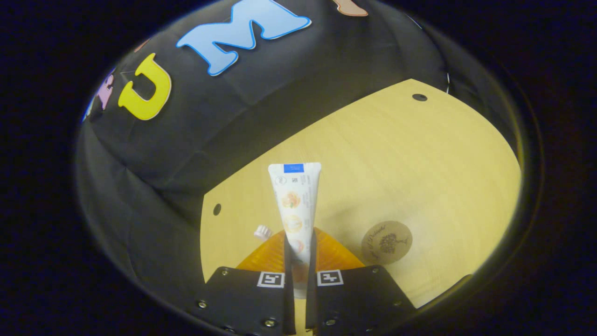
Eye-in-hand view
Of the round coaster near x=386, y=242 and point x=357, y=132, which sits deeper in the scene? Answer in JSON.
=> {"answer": "point x=357, y=132"}
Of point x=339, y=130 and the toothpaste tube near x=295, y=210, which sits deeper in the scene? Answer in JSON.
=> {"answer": "point x=339, y=130"}
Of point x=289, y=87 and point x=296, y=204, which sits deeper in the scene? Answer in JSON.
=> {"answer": "point x=289, y=87"}
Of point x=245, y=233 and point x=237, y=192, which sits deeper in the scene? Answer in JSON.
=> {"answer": "point x=237, y=192"}
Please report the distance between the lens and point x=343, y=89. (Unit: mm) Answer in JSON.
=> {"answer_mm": 419}
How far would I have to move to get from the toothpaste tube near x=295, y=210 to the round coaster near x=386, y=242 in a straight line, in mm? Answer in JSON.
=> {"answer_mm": 207}
